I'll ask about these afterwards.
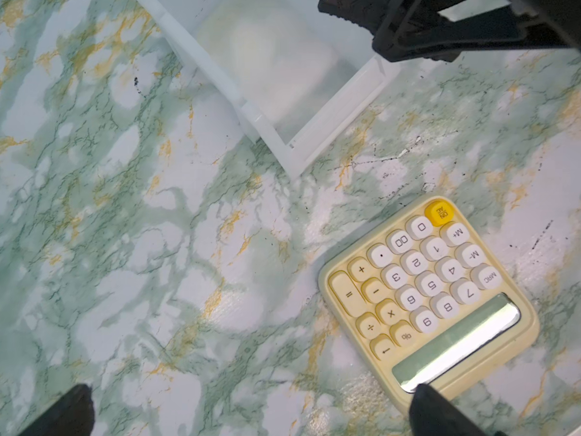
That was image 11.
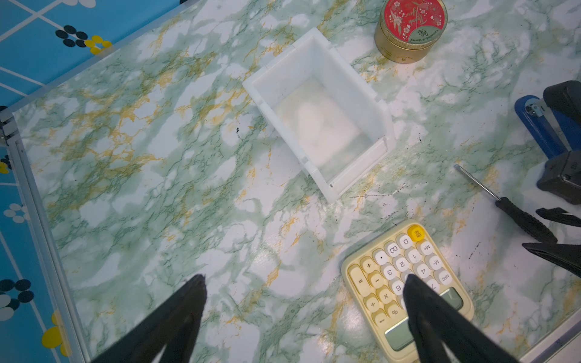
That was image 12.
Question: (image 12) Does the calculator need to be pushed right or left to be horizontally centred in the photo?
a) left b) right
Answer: a

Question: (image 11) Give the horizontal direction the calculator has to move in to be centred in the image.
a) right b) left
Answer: b

